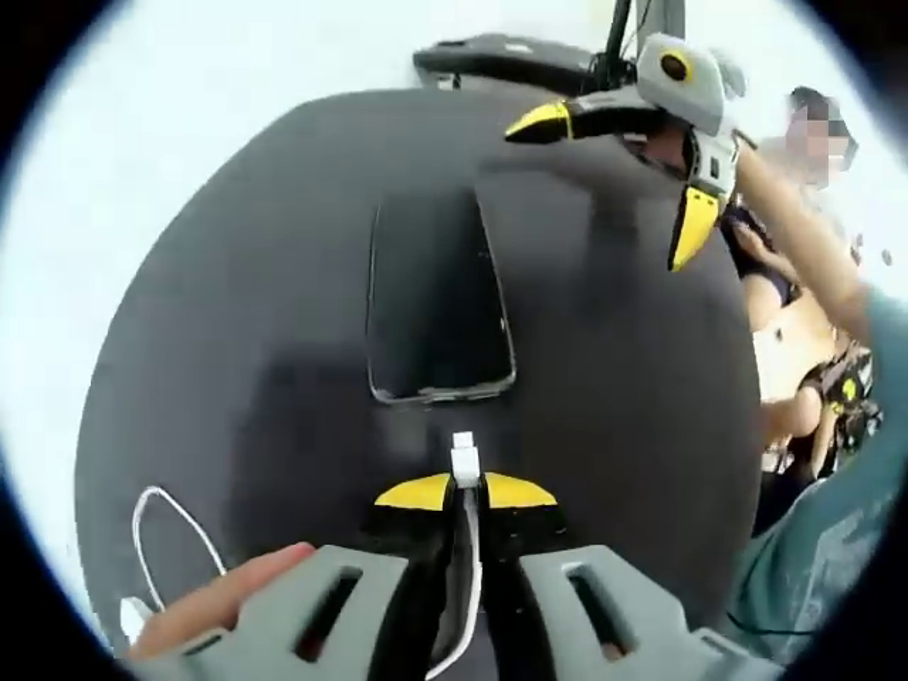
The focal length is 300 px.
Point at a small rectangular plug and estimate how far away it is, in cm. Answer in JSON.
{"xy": [461, 460], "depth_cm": 11.4}
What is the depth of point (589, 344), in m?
0.167
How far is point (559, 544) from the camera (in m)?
0.060
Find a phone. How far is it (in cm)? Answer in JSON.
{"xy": [434, 295], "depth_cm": 17.3}
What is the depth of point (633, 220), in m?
0.220
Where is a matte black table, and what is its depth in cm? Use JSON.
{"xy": [213, 328], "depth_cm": 16.7}
